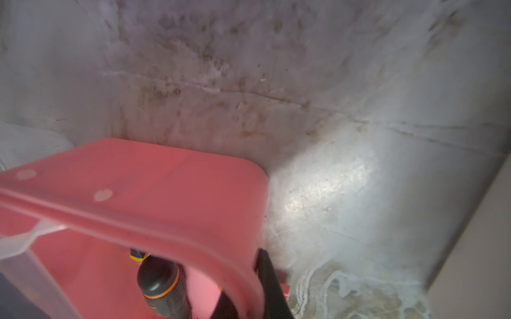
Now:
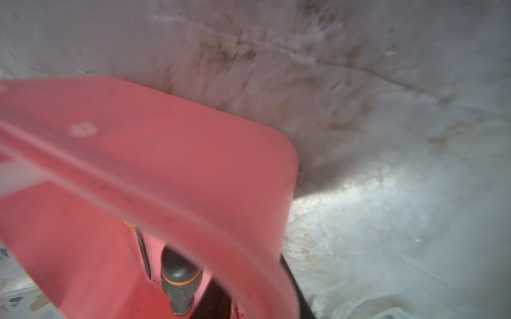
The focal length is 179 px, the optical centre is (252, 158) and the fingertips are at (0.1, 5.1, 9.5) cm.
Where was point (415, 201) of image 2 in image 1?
[315, 179]
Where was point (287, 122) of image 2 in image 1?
[214, 136]
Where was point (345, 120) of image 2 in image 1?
[252, 128]
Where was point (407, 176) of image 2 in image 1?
[303, 161]
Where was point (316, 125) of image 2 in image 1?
[234, 135]
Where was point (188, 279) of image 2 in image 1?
[166, 290]
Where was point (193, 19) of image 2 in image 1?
[131, 71]
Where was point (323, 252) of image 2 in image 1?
[271, 235]
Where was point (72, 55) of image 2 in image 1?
[44, 109]
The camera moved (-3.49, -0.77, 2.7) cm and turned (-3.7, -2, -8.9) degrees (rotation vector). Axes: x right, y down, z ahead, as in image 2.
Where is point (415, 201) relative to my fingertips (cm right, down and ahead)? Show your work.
Match in image 1: (315, 179)
Lens distortion: small
Without the rotation = (315, 179) rotated by (3.7, 2, 8.9) degrees = (318, 178)
Parallax in x = 318 - 415 = -97 px
Pixels from centre = 318 - 252 = 66 px
Depth = (focal length × move right - pixels from centre × move ahead) / parallax = (179 × (-3.49) - 66 × 2.7) / (-97) = (-624.71 - 178.2) / (-97) = -802.91 / (-97) = 8.3 cm
Right of the camera = (x - centre x) × depth / focal length = (415 - 252) × 8.3 / 179 = 7.6 cm
Down from the camera = (y - centre y) × depth / focal length = (201 - 158) × 8.3 / 179 = 2.0 cm
From the fingertips = (right, down, depth) - fingertips = (7.6, 2.0, 8.3) - (0.1, 5.1, 9.5) = (7.5, -3.1, -1.2) cm
Is that point where the fingertips would close? no
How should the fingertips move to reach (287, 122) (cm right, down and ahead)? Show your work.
Match in image 1: (214, 136)
Lens distortion: small
Without the rotation = (214, 136) rotated by (3.7, 2, 8.9) degrees = (225, 119)
Parallax in x = 225 - 287 = -62 px
Pixels from centre = 225 - 252 = -27 px
Depth = (focal length × move right - pixels from centre × move ahead) / parallax = (179 × (-3.49) - (-27) × 2.7) / (-62) = (-624.71 - (-72.9)) / (-62) = -551.81 / (-62) = 8.9 cm
Right of the camera = (x - centre x) × depth / focal length = (287 - 252) × 8.9 / 179 = 1.7 cm
Down from the camera = (y - centre y) × depth / focal length = (122 - 158) × 8.9 / 179 = -1.8 cm
From the fingertips = (right, down, depth) - fingertips = (1.7, -1.8, 8.9) - (0.1, 5.1, 9.5) = (1.6, -6.9, -0.6) cm
Is that point where the fingertips would close? no
